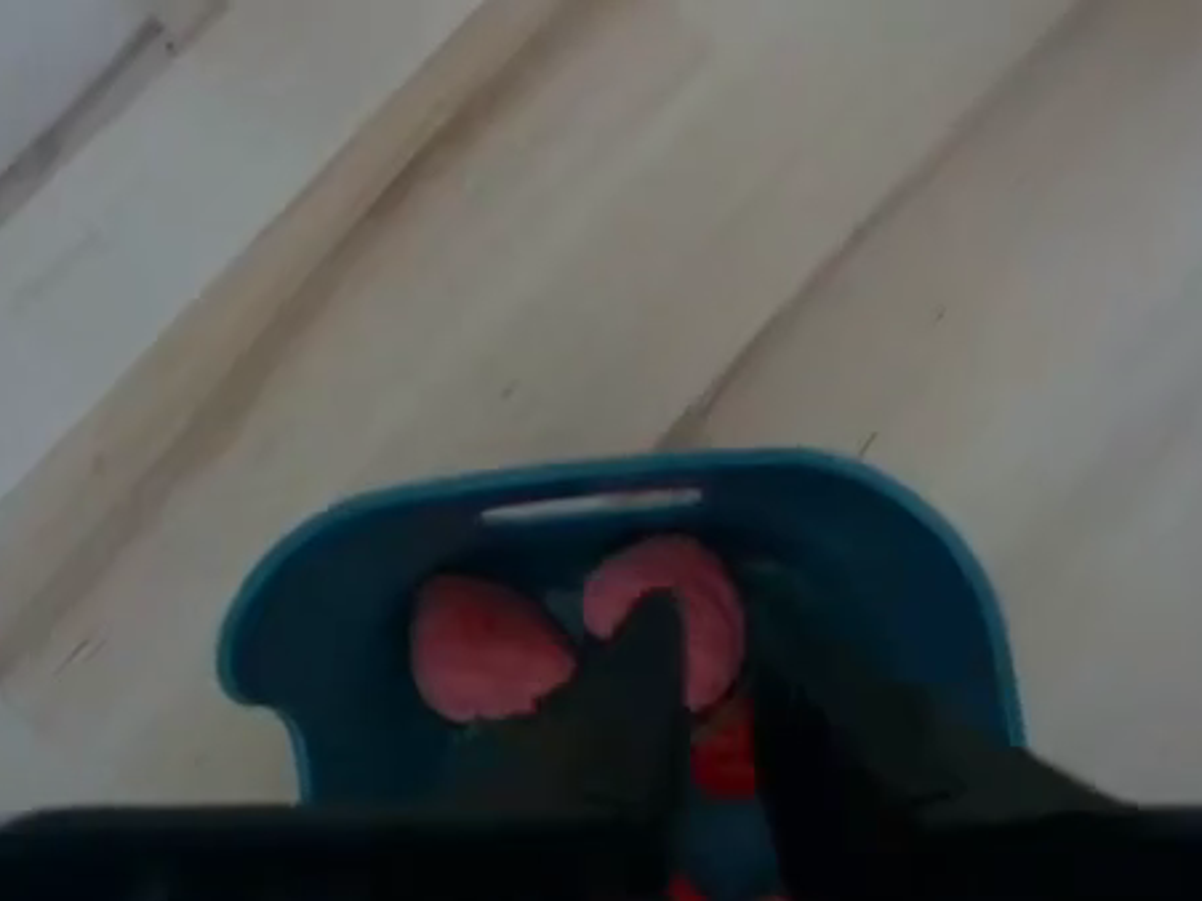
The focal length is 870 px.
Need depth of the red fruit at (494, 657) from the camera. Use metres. approx. 0.14 metres
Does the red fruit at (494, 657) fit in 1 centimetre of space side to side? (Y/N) N
